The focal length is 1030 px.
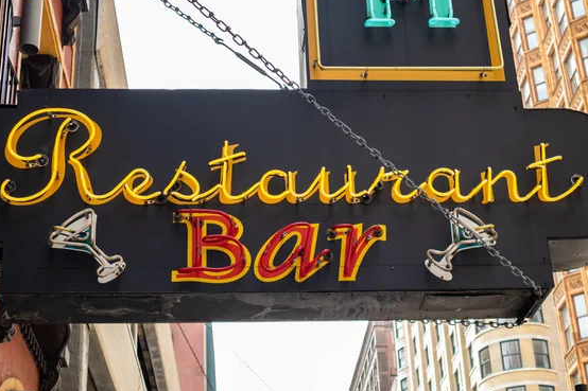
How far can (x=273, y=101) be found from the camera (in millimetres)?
10425

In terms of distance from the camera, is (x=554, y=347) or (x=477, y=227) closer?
(x=477, y=227)

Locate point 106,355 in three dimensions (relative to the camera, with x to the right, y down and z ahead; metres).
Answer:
(-3.60, 3.08, 19.86)

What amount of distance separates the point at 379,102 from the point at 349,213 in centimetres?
146

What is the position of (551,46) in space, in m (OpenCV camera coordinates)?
(13.34, -7.75, 53.56)

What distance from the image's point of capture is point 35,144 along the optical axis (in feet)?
32.3

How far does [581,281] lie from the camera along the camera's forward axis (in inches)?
1865

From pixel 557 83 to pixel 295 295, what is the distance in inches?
1790

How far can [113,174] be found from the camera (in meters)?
9.82

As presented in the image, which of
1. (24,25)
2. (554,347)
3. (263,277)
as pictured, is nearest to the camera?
(263,277)

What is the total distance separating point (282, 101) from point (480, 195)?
2.18 metres

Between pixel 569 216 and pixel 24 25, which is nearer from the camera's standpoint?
pixel 569 216

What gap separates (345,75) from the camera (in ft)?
35.7

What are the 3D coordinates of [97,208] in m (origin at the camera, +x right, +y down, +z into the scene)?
(-1.81, 0.12, 9.52)

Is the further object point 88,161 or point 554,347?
point 554,347

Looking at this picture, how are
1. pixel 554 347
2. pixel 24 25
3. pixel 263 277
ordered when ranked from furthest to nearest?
pixel 554 347 > pixel 24 25 > pixel 263 277

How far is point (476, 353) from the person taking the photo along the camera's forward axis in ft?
193

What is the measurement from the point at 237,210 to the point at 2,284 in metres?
2.20

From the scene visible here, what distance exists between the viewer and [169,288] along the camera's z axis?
9.13 m

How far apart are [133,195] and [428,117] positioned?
3.11 meters

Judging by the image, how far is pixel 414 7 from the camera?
1147cm

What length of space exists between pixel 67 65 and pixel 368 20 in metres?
7.86

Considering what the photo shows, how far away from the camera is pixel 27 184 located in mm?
9615
